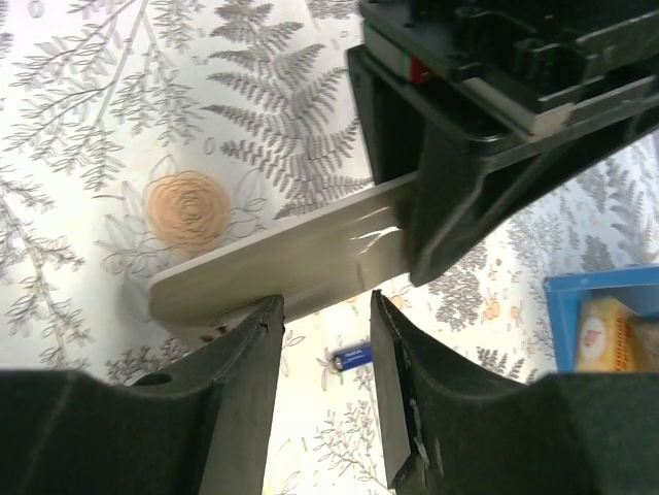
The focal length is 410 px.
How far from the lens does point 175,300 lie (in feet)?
0.471

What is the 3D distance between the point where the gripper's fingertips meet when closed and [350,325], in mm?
89

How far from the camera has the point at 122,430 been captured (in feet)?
0.136

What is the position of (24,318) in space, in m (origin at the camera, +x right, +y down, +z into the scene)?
(-0.120, 0.026, 0.156)

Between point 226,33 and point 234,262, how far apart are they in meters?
0.146

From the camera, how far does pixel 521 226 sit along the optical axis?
335 millimetres

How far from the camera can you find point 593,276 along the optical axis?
0.306 meters

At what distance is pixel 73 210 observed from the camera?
0.170 metres

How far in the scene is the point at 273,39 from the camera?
0.235 m

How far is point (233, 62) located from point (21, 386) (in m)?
0.220

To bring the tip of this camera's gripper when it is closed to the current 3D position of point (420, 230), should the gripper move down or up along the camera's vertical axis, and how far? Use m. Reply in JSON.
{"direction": "up", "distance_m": 0.026}

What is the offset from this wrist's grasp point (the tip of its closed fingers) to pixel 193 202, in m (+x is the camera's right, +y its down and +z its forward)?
(-0.065, -0.043, 0.048)

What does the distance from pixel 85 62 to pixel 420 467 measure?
0.684ft

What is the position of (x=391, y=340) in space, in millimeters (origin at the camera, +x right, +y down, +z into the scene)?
(15, 22, 99)

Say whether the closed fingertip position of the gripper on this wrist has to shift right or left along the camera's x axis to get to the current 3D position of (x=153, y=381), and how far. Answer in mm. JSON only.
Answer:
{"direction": "left", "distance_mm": 30}

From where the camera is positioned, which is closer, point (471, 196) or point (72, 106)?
point (471, 196)

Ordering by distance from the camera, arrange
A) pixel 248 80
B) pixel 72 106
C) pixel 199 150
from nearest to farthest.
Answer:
pixel 72 106, pixel 199 150, pixel 248 80

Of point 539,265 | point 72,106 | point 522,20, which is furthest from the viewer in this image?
point 539,265

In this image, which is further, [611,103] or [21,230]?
[21,230]

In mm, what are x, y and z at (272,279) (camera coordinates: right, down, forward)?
(-21, 10, 149)

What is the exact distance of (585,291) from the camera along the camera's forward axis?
0.340 m

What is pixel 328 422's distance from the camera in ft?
0.715

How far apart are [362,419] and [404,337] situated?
148 mm

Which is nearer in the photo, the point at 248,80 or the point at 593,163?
the point at 593,163

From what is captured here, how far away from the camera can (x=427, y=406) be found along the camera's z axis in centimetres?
6.1

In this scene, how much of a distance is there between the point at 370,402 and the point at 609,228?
342mm

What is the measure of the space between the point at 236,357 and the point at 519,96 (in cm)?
8.0
